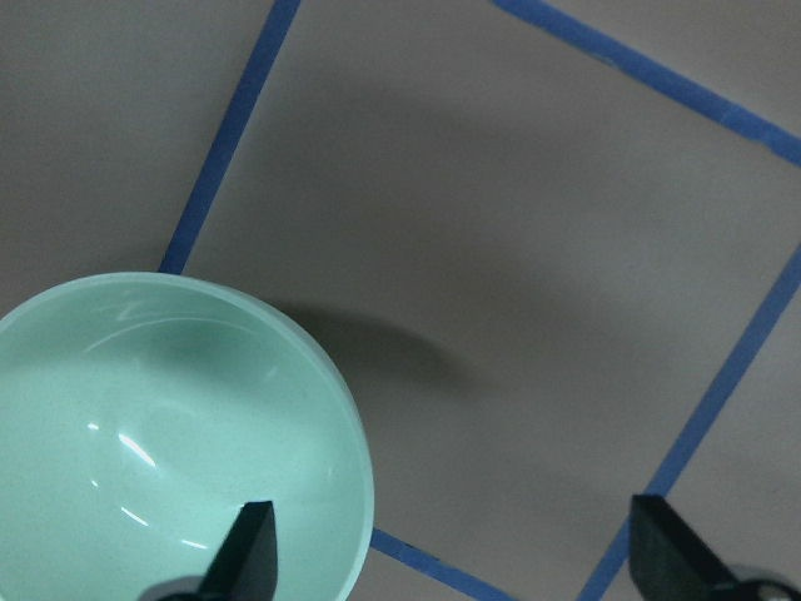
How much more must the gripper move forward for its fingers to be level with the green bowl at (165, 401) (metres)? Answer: 0.090 metres.
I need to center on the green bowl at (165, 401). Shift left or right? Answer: Left.
